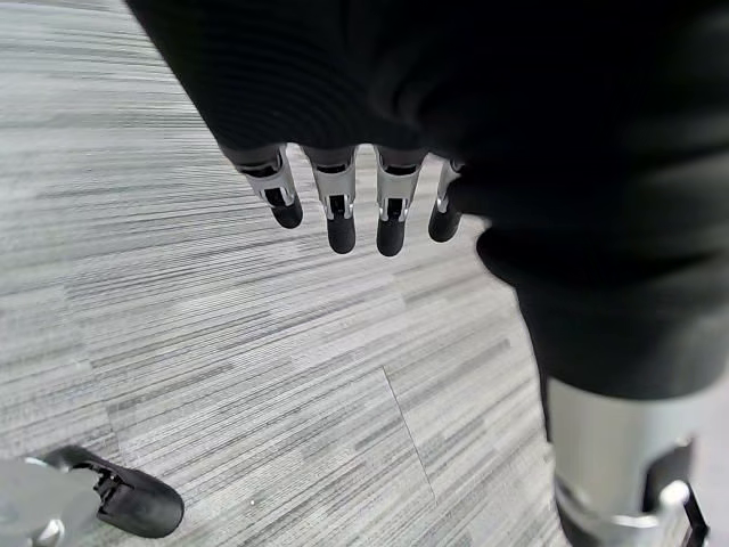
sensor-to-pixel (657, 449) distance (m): 0.060
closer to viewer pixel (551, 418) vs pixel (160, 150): pixel (551, 418)
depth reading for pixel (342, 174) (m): 0.141
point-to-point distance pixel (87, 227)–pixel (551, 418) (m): 0.597
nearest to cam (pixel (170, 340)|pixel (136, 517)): pixel (136, 517)
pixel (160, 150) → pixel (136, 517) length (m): 0.494
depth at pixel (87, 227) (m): 0.479
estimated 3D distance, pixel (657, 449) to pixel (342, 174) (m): 0.125
